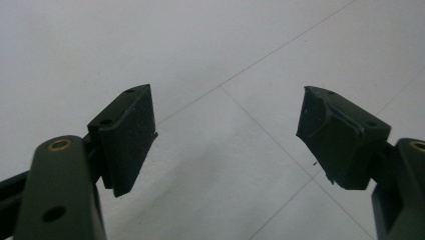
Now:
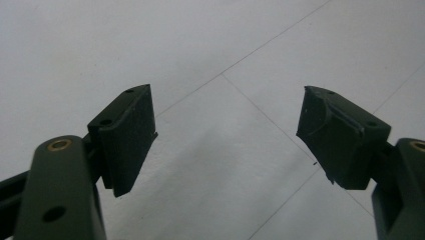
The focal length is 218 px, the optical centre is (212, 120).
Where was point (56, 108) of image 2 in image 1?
[59, 114]
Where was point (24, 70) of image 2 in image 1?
[29, 76]
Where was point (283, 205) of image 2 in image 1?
[276, 214]
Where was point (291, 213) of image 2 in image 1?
[283, 222]
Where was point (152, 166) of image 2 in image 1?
[151, 173]
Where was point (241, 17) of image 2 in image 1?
[240, 32]
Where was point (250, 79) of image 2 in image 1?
[247, 92]
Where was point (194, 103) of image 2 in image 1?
[194, 113]
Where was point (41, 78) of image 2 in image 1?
[45, 84]
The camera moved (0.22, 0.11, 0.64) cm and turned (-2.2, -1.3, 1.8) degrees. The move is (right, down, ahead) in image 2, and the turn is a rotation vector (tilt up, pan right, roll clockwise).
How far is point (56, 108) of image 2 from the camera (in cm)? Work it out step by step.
Same point in image 1: (59, 114)
Lens distortion: small
Without the rotation = (59, 114) rotated by (2.2, 1.3, -1.8) degrees = (66, 110)
Disparity in x = 66 − 56 = 10 px
Pixels from centre = 66 − 212 = -146 px
Depth = (focal length × move right − pixels from centre × move ahead) ÷ disparity = (218 × 0.22 − (-146) × 0.64) ÷ 10 = (47.96 − (-93.44)) ÷ 10 = 141.4 ÷ 10 = 14.1 cm
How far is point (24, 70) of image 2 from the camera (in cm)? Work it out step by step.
Same point in image 1: (29, 76)
Lens distortion: small
Without the rotation = (29, 76) rotated by (2.2, 1.3, -1.8) degrees = (34, 74)
Disparity in x = 34 − 24 = 10 px
Pixels from centre = 34 − 212 = -178 px
Depth = (focal length × move right − pixels from centre × move ahead) ÷ disparity = (218 × 0.22 − (-178) × 0.64) ÷ 10 = (47.96 − (-113.92)) ÷ 10 = 161.88 ÷ 10 = 16.2 cm
